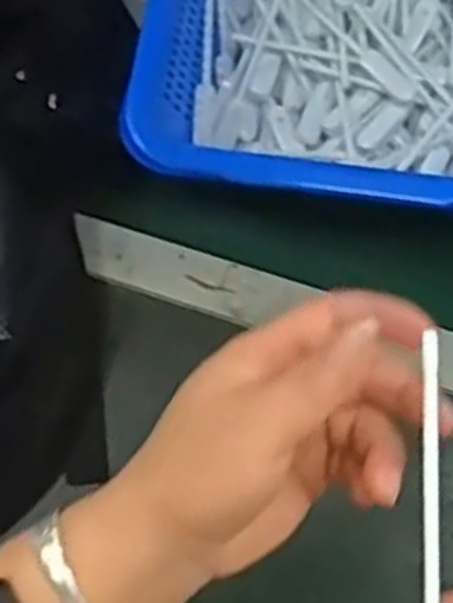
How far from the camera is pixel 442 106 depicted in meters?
0.582

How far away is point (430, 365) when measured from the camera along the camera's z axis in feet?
1.081

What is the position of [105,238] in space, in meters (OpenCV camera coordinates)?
(-0.083, -0.044, 0.666)

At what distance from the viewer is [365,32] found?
60.6cm

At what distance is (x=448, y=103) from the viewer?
0.582 metres

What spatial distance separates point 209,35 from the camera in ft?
2.095

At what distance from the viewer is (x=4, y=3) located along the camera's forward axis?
0.722 meters

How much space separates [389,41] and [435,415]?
337mm

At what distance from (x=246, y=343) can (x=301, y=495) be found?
7.1 centimetres

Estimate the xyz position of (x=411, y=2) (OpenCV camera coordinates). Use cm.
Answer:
(11.9, -19.3, 59.8)

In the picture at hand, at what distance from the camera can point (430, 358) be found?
33.0 centimetres

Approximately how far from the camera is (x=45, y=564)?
34.4 centimetres

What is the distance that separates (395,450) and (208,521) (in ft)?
0.235

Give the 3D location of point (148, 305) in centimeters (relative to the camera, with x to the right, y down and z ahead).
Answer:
(-5.4, 0.3, 67.5)

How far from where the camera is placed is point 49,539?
0.349m
